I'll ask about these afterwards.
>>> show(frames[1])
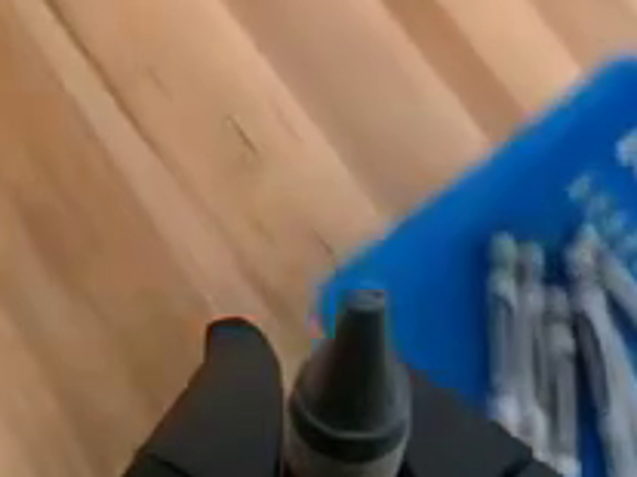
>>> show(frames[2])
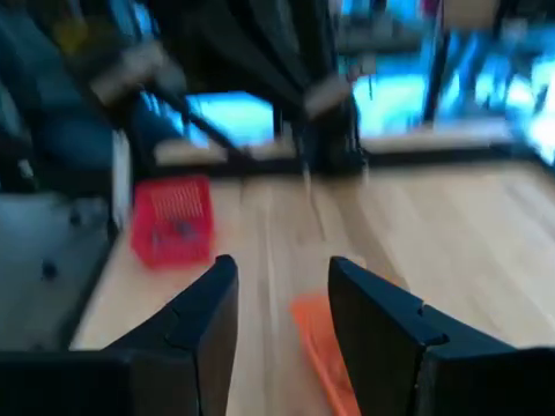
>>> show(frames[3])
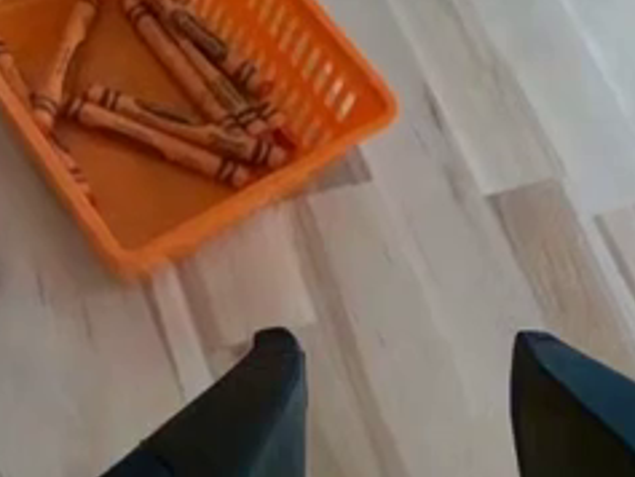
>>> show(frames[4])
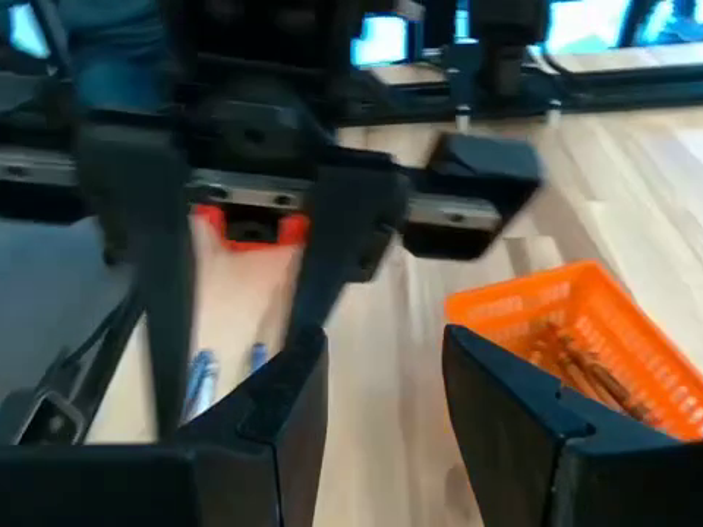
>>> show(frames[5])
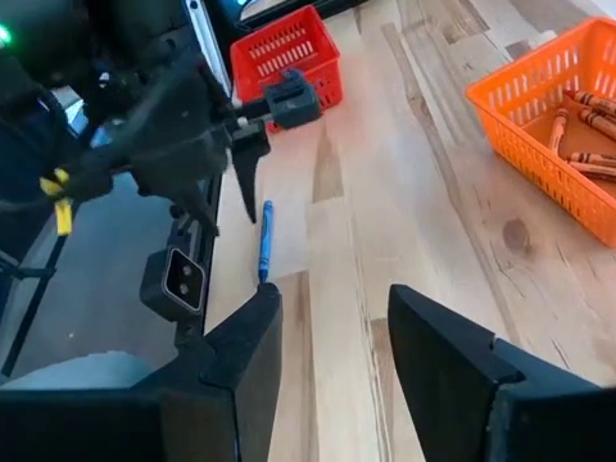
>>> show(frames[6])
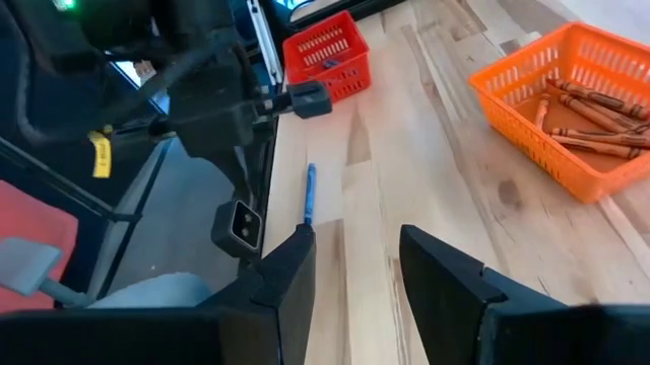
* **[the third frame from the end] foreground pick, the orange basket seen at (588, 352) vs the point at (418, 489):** The point at (418, 489).
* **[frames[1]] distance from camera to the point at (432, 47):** 315mm.
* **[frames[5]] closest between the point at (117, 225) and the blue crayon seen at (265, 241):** The blue crayon seen at (265, 241).
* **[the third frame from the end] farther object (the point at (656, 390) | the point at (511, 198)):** The point at (656, 390).
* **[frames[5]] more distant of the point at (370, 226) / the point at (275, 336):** The point at (370, 226).
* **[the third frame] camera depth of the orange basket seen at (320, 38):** 309mm.
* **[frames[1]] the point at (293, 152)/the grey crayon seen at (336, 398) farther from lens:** The point at (293, 152).
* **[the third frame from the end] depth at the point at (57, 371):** 319mm.
